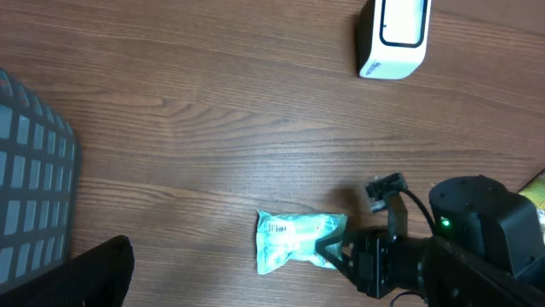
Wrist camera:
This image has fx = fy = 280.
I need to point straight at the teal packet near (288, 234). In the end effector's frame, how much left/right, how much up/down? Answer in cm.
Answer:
You'd move 2.0 cm to the right and 19.9 cm down.
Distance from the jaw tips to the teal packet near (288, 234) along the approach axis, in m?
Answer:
0.230 m.
